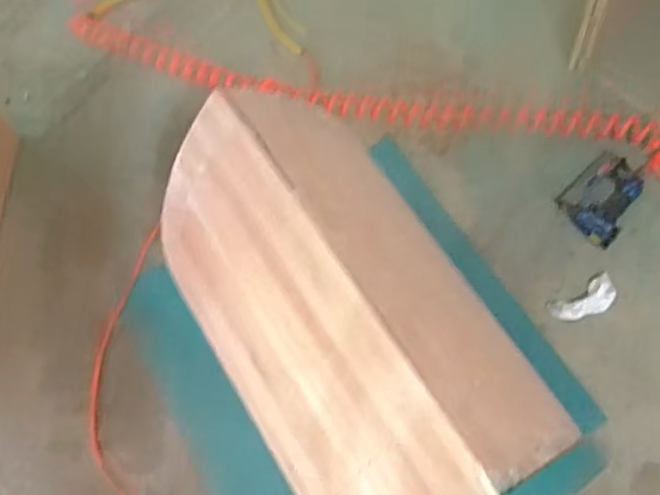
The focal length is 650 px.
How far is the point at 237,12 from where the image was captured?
1896 millimetres

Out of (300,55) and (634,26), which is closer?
(634,26)

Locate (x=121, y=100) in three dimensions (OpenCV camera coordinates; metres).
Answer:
(-0.562, -0.393, 1.838)

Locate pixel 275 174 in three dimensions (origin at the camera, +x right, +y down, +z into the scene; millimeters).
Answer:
(-83, -111, 1023)

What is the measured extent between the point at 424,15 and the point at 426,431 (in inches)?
53.01

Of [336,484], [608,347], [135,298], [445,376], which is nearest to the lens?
[445,376]

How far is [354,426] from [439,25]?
4.163ft

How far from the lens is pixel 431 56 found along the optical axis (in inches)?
70.39

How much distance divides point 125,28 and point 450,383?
1466 millimetres

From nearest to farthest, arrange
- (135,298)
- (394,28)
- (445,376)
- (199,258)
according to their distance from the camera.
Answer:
(445,376) < (199,258) < (135,298) < (394,28)

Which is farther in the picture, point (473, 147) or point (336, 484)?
point (473, 147)

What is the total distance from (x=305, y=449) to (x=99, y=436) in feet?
2.16

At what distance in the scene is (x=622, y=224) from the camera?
154.4 centimetres

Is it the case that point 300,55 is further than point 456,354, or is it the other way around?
point 300,55

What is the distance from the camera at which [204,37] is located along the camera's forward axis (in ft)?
6.15

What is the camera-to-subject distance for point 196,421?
4.802 ft

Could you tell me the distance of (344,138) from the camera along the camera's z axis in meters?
1.28

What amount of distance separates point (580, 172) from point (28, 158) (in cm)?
143.4

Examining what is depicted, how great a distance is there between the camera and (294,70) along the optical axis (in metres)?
1.83

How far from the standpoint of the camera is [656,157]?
1.61 metres

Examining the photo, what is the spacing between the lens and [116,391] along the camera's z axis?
1.52m

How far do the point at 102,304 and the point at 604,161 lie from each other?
1294 millimetres

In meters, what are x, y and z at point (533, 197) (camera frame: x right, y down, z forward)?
(0.523, -0.128, 1.633)
